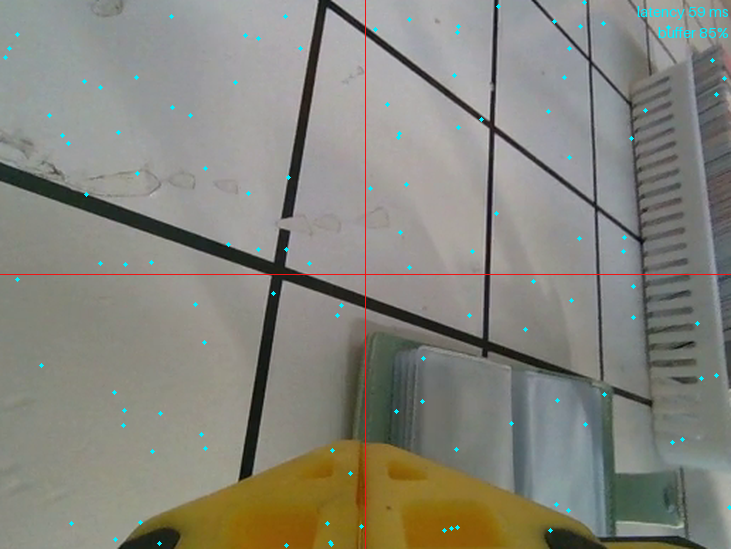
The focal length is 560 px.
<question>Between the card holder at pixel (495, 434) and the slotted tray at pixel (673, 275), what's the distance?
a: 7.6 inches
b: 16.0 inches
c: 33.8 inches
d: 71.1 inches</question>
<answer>a: 7.6 inches</answer>
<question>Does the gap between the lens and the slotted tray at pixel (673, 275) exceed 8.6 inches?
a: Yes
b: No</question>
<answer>a: Yes</answer>
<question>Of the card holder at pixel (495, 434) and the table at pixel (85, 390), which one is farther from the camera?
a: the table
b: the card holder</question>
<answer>b: the card holder</answer>
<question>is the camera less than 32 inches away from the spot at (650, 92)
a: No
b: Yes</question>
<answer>b: Yes</answer>
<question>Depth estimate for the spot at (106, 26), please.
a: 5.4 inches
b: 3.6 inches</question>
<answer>a: 5.4 inches</answer>
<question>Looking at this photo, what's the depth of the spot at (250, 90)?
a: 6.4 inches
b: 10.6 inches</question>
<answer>a: 6.4 inches</answer>
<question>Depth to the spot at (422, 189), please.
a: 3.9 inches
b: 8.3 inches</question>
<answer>b: 8.3 inches</answer>
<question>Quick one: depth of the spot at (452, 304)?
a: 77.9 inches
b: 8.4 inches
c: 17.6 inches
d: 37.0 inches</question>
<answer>b: 8.4 inches</answer>
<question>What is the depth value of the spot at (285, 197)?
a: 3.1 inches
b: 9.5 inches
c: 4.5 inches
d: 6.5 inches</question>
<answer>d: 6.5 inches</answer>
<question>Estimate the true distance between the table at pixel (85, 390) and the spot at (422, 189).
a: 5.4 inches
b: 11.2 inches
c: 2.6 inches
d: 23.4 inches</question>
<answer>a: 5.4 inches</answer>
